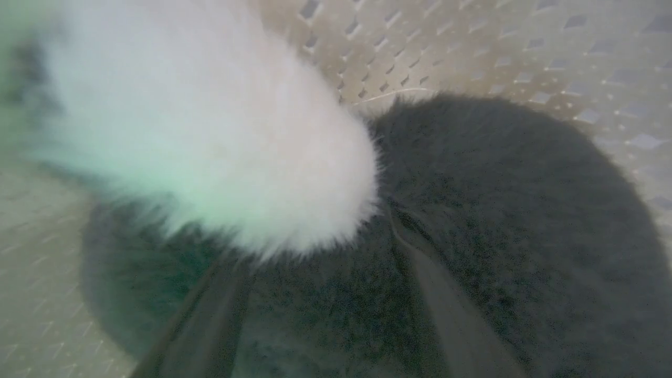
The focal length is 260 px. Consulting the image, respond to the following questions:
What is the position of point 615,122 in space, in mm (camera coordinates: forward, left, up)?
(93, -109, 23)

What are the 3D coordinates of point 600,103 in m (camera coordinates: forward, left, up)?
(0.093, -0.103, 0.031)

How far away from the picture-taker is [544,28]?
87 mm

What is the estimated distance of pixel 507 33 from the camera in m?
0.093

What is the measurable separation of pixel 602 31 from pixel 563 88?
2.7cm

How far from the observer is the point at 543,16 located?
8.3 centimetres

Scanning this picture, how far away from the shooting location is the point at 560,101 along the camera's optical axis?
0.346ft

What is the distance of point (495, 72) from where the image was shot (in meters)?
0.111

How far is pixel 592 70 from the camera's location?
0.287 feet

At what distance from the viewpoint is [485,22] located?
0.301 ft

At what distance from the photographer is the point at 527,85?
0.110 metres

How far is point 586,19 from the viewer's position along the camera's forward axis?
7.7 centimetres

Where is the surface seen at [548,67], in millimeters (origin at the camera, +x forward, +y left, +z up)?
(98, -86, 46)
